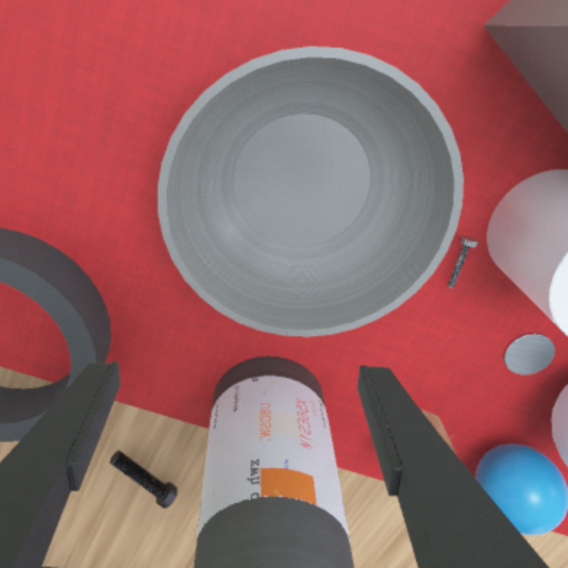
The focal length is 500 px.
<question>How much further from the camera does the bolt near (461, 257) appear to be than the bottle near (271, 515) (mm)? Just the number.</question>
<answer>50</answer>
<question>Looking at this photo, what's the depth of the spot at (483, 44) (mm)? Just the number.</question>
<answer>183</answer>
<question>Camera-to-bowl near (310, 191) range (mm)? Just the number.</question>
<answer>202</answer>
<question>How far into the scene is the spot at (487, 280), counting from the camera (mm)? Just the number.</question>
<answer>230</answer>
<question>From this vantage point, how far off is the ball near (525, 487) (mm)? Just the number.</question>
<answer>245</answer>
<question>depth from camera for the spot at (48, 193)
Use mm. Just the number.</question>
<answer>200</answer>
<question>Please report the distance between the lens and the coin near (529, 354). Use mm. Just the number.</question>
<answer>247</answer>
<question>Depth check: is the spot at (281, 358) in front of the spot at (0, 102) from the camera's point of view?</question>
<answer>Nope.</answer>
